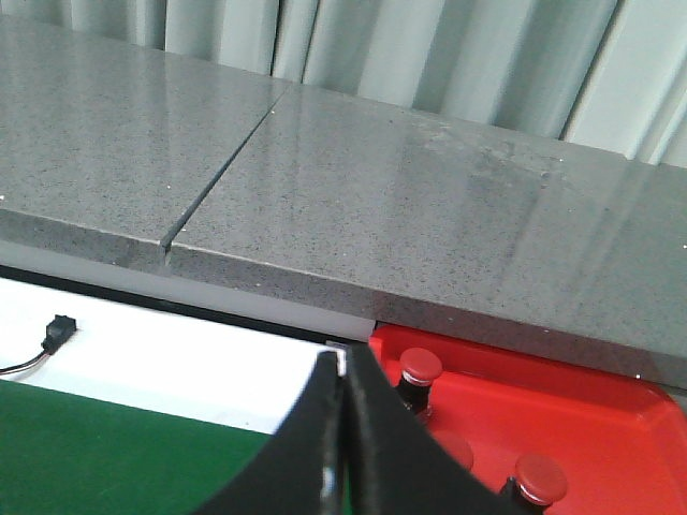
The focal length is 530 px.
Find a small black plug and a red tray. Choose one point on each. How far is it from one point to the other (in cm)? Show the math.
Small black plug: at (60, 329), depth ≈ 51.0 cm
Red tray: at (614, 431), depth ≈ 55.1 cm
Offset across the image ≈ 56.2 cm
Depth offset = 55.1 − 51.0 = 4.1 cm
Distance = √(offset across the image² + depth offset²) = √(56.2² + 4.1²) = 56.3 cm
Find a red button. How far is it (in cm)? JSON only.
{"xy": [542, 480], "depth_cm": 39.0}
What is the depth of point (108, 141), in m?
0.680
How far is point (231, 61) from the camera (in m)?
1.070
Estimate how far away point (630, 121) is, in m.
1.034
